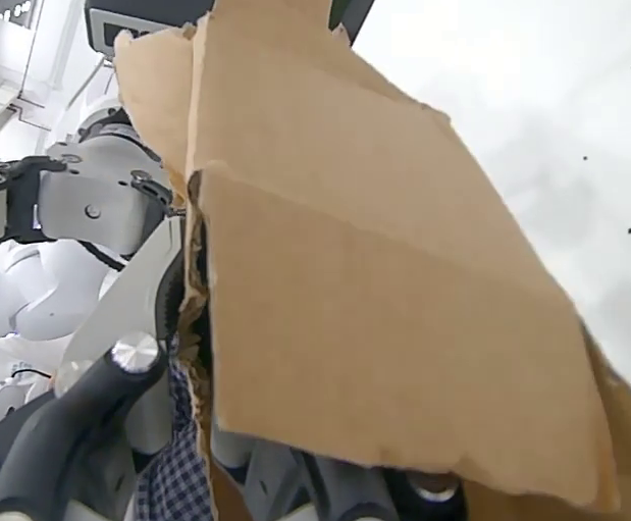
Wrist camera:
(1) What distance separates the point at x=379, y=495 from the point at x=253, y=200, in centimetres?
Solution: About 4.6 cm.
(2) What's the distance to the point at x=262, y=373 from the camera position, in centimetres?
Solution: About 6.8 cm.
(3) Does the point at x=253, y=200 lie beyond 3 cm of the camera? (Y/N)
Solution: Y.
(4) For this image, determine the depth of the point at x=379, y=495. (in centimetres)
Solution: About 7.0 cm.
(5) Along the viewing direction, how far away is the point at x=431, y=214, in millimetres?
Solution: About 99 mm.
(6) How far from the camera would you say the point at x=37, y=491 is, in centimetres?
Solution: About 5.9 cm.
